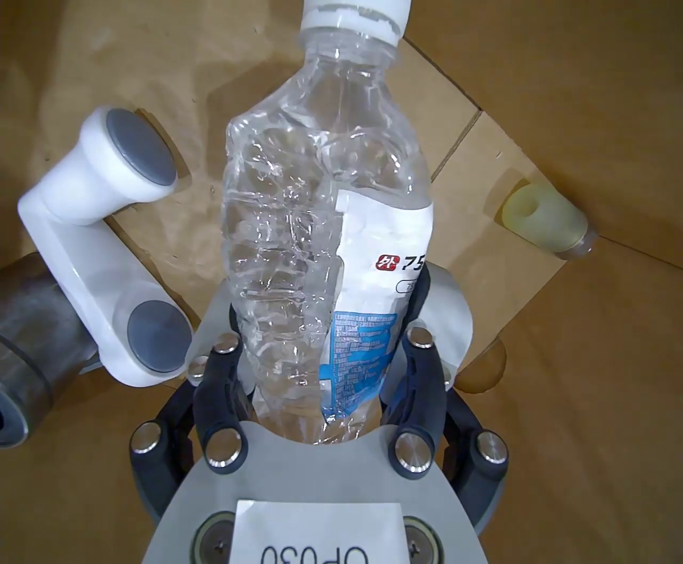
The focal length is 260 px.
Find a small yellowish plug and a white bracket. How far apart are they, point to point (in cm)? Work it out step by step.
Small yellowish plug: pixel (544, 220), depth ≈ 11.7 cm
White bracket: pixel (96, 225), depth ≈ 10.1 cm
Gap across the image ≈ 20.0 cm
Depth gap = 11.7 - 10.1 = 1.6 cm
Distance = √(gap across the image² + depth gap²) = √(20.0² + 1.6²) = 20.1 cm
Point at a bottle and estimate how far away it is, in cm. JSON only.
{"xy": [320, 241], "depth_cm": 7.9}
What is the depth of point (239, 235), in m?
0.082
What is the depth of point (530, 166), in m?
0.119
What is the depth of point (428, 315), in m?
0.087
